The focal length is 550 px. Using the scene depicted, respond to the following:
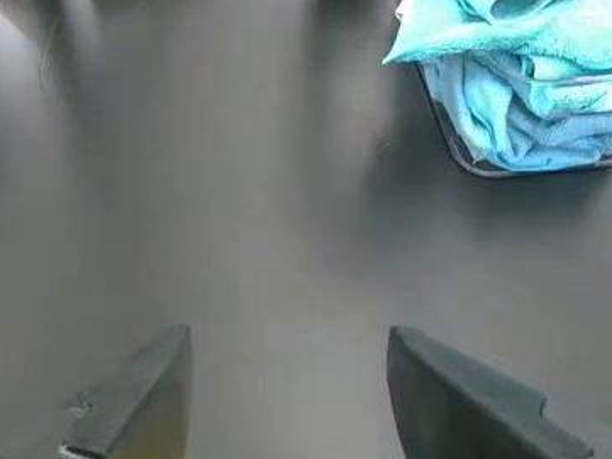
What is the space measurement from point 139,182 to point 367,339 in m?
0.209

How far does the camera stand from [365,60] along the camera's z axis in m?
0.503

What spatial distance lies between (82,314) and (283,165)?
188 millimetres

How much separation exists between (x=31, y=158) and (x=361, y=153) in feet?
0.876

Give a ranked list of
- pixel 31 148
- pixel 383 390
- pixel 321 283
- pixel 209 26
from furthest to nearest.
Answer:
pixel 209 26 > pixel 31 148 > pixel 321 283 > pixel 383 390

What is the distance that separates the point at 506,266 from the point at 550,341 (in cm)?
5.7

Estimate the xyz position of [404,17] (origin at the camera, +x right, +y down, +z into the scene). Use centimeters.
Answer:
(6.7, -14.7, 39.8)

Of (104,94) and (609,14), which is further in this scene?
(104,94)

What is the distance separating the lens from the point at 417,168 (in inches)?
17.25

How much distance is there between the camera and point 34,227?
39.1cm

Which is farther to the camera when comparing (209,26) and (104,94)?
(209,26)

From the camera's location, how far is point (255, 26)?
0.526 m

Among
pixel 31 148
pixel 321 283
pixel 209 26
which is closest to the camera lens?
pixel 321 283

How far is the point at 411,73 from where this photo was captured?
19.53 inches

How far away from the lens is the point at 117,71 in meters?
0.485

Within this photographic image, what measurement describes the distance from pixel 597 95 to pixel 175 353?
36.3cm

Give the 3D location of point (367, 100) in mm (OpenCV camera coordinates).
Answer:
(50, -108, 475)

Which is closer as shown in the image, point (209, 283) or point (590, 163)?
point (209, 283)

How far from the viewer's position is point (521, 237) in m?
0.407

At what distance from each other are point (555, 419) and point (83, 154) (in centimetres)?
42.6

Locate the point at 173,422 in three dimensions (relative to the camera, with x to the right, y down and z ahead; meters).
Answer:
(-0.021, 0.030, 0.083)

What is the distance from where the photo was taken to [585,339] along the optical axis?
36.7 centimetres

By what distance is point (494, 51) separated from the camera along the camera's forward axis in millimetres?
379
